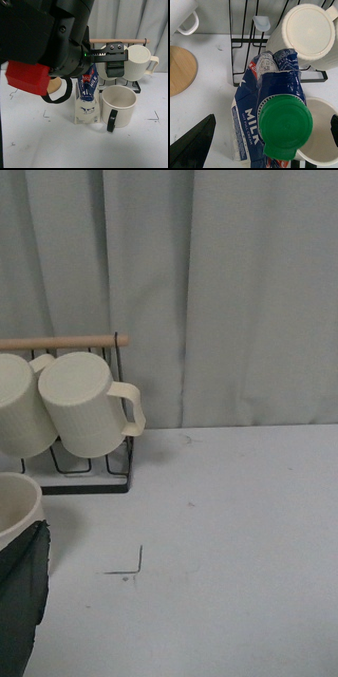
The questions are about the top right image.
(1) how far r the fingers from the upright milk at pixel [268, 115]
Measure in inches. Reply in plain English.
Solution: I'd put it at 1.3in.
